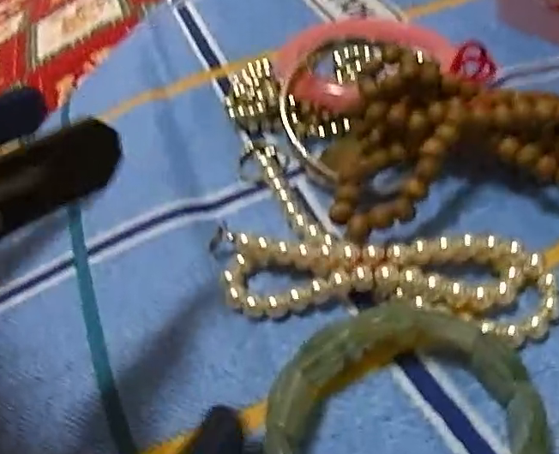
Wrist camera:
Operator: Which is nearest the camera out of the spot at pixel (261, 16) and the spot at pixel (211, 112)?
Robot: The spot at pixel (211, 112).
Operator: Which is nearest the camera out of the spot at pixel (161, 78) and the spot at pixel (72, 349)?
Robot: The spot at pixel (72, 349).
Operator: Which is nearest the camera out of the spot at pixel (412, 39) and the spot at pixel (111, 246)?
Robot: The spot at pixel (111, 246).
Operator: 400 mm — is the spot at pixel (362, 91) closer than that to the camera?
Robot: Yes.
Operator: Work out how far the spot at pixel (211, 112) is from the spot at pixel (412, 39). I need it in millimeters.
Robot: 96 mm.
